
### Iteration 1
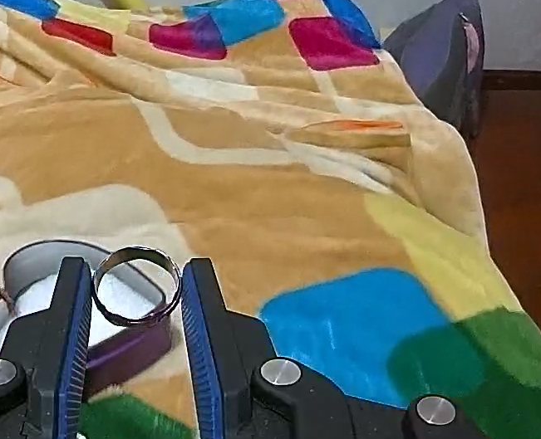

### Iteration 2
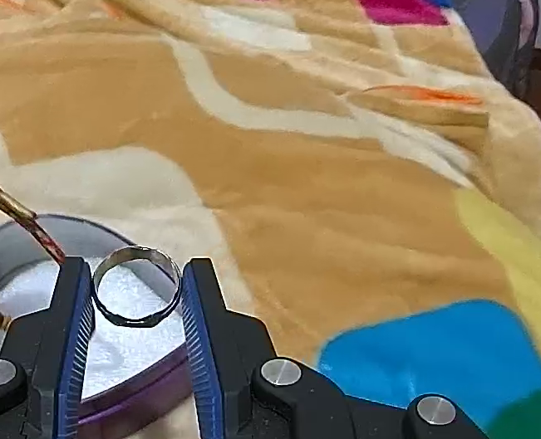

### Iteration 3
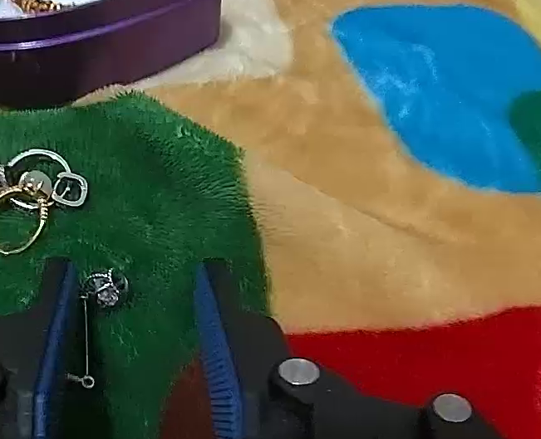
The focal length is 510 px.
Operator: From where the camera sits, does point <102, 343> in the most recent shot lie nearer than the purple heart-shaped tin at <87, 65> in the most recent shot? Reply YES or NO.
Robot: YES
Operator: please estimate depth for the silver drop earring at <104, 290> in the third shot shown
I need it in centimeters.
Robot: 12.0cm
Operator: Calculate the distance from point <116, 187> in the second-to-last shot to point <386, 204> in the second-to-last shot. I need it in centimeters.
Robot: 14.0cm
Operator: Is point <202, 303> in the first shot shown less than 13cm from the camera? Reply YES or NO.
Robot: YES
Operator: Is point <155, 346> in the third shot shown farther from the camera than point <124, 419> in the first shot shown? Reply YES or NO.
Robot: NO
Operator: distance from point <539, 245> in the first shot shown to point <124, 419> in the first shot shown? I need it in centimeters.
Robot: 120.7cm
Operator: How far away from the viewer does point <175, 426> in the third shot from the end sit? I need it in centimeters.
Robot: 21.5cm
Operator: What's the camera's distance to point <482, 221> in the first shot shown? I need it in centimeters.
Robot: 51.5cm
